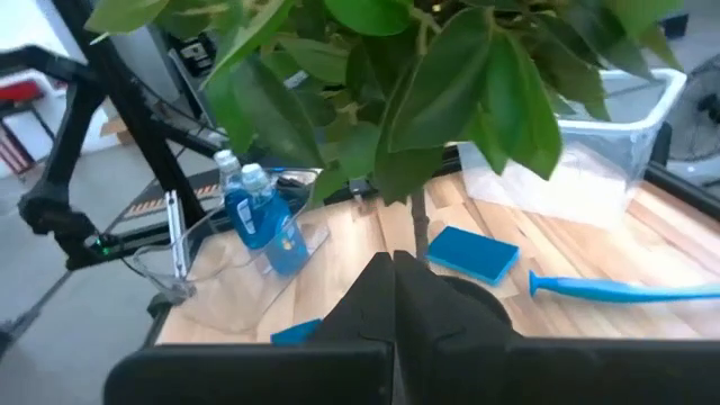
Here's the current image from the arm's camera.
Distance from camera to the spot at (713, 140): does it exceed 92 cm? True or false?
true
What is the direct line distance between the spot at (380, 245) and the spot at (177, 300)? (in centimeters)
32.1
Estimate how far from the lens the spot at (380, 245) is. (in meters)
0.547
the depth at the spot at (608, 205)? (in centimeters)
44.0
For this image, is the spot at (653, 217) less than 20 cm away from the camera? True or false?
false
